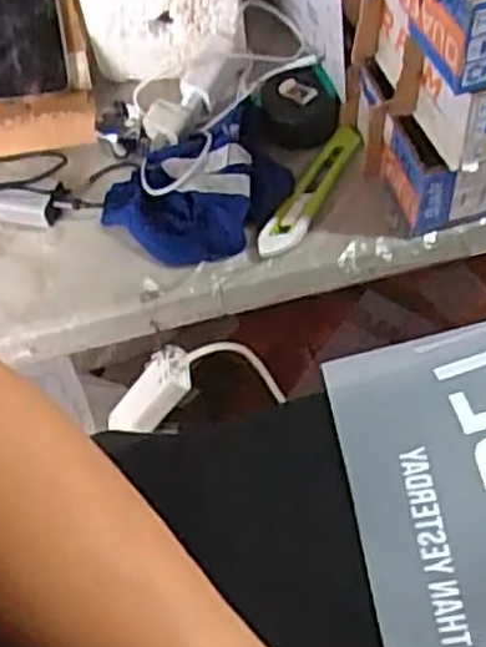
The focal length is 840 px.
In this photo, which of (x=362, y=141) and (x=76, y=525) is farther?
(x=362, y=141)

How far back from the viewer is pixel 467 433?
1.452ft

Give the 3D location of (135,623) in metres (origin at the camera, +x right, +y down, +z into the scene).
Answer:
(-0.040, 0.112, 0.320)

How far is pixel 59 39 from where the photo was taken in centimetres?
76.7

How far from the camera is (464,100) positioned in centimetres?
55.8

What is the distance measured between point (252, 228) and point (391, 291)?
0.208 metres

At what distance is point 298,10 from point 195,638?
60.9cm

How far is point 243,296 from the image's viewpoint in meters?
0.699

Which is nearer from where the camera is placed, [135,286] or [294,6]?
[135,286]

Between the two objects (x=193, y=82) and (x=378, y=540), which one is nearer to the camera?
(x=378, y=540)

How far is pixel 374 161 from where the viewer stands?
0.718 m

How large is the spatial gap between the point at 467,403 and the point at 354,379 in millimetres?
67

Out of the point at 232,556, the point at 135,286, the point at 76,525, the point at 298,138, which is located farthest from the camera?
the point at 298,138

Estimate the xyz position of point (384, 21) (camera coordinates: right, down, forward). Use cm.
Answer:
(11.1, -23.7, 65.0)

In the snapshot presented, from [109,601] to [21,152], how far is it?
21.72 inches

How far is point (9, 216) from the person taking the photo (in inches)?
29.04

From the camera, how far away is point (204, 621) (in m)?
0.334

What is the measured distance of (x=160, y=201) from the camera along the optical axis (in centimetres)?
70.3

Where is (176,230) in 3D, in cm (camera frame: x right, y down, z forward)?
(-5.6, -7.9, 70.7)

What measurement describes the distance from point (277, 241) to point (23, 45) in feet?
1.054

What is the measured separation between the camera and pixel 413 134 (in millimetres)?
664

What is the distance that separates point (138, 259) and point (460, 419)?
0.351 m

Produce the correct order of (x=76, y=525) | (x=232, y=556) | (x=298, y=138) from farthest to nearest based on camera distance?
(x=298, y=138) > (x=232, y=556) > (x=76, y=525)
